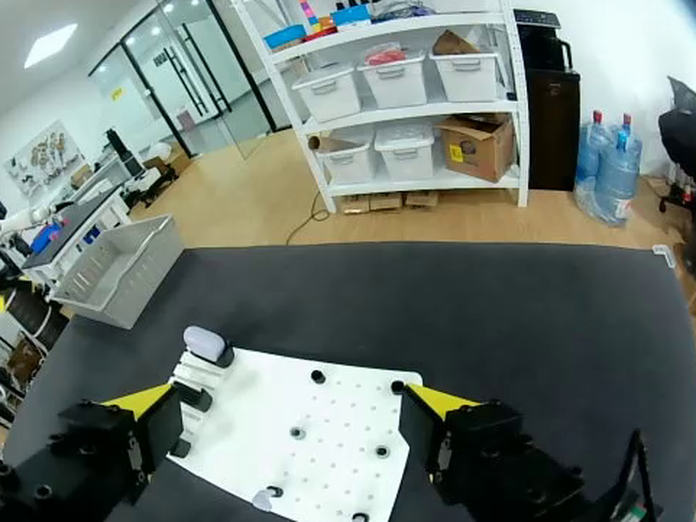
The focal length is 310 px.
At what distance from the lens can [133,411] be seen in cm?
6.6

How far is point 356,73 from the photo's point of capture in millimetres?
1319

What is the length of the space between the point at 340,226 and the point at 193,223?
1.419 meters

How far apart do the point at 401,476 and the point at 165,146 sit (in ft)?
14.773

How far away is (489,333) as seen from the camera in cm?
28.0

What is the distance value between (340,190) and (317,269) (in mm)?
1426

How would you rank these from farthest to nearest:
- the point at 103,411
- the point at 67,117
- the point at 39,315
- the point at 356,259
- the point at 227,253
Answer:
the point at 67,117 > the point at 39,315 > the point at 227,253 > the point at 356,259 > the point at 103,411

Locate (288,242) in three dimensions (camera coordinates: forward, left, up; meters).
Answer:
(1.799, 0.351, 0.114)

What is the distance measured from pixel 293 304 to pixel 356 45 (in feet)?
5.482

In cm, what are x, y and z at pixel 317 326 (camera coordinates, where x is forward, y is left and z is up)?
(34.3, 3.4, -7.4)

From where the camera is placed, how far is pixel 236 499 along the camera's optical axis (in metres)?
0.207

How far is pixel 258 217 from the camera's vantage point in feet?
6.917

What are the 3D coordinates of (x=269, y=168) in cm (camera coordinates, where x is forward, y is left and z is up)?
(269.9, 70.3, 87.3)

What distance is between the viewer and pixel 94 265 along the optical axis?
59.5 cm

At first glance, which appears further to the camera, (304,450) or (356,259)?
(356,259)

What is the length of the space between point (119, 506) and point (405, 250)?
1.629 ft

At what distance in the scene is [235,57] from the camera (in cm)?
280.1

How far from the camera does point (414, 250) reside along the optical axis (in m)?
0.389

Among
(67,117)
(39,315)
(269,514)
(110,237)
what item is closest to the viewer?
(269,514)

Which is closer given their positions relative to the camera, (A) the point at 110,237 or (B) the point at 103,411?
(B) the point at 103,411

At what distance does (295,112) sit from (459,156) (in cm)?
86.8

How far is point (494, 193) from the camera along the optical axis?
1.632 m

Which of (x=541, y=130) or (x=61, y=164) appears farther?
(x=61, y=164)
